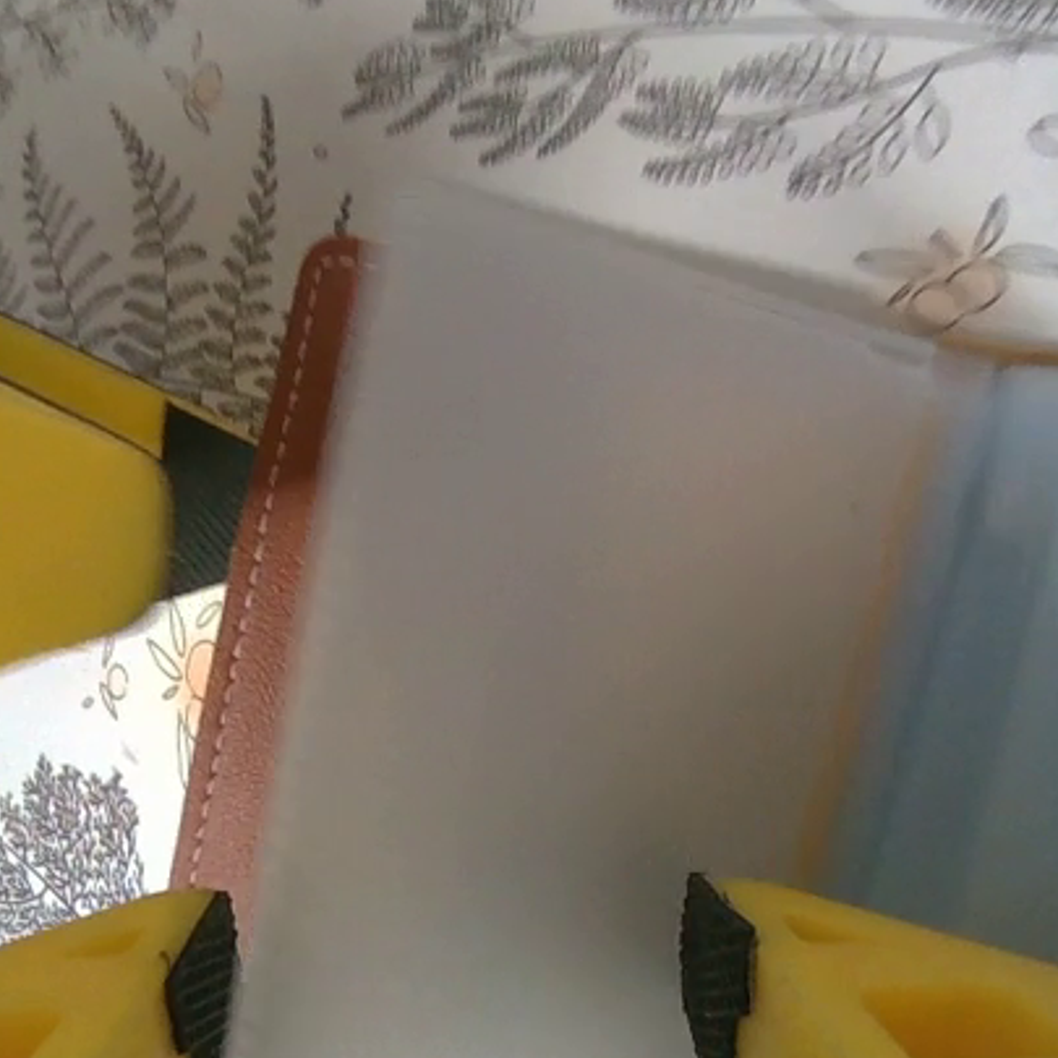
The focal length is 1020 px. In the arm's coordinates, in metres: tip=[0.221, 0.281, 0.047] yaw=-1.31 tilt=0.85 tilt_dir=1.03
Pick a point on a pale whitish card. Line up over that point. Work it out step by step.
Pale whitish card: pixel (573, 701)
Going straight down, the gripper lands at: (560, 898)
Gap right in the image ≈ 0.002 m
Gap up in the image ≈ 0.020 m
Image right, in the arm's axes = (cos(yaw), sin(yaw)) = (cos(-1.31), sin(-1.31)) = (0.258, -0.966)
Image up, in the arm's axes = (-sin(yaw), cos(yaw)) = (0.966, 0.258)
Move = gap right × image right + gap up × image up = 0.002 × (0.258, -0.966) + 0.020 × (0.966, 0.258) = (0.020, 0.003) m
Target = tip + move = (0.221, 0.281) + (0.020, 0.003) = (0.241, 0.284) m
Distance to move = √(0.020² + 0.003²) = 0.02022 m
Already lined up (within 0.02 m)? 0.02022 ≥ 0.02, so no
